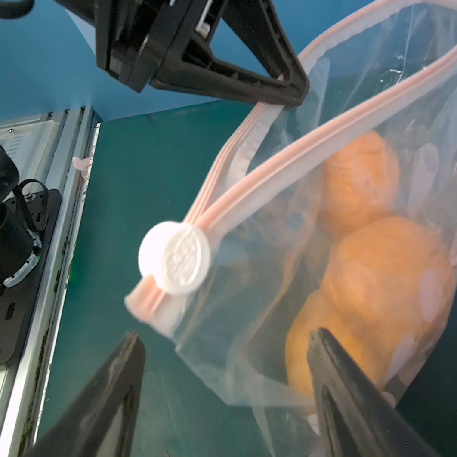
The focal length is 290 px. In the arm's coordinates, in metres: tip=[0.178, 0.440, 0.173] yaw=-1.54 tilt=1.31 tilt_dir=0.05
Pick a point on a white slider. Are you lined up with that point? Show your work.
White slider: pixel (174, 257)
Going straight down, the gripper lands at: (232, 453)
Offset right in the image ≈ -0.013 m
Offset up in the image ≈ 0.017 m
Image right, in the arm's axes = (cos(yaw), sin(yaw)) = (cos(-1.54), sin(-1.54)) = (0.031, -1.000)
Image up, in the arm's axes = (-sin(yaw), cos(yaw)) = (1.000, 0.031)
Move = offset right · image right + offset up · image up = -0.013 · (0.031, -1.000) + 0.017 · (1.000, 0.031) = (0.017, 0.014) m
New position = tip + move = (0.178, 0.440) + (0.017, 0.014) = (0.195, 0.454) m
Length of the move = √(0.017² + 0.014²) = 0.022 m
Lined up (within 0.02 m)? 0.022 ≥ 0.02, so no
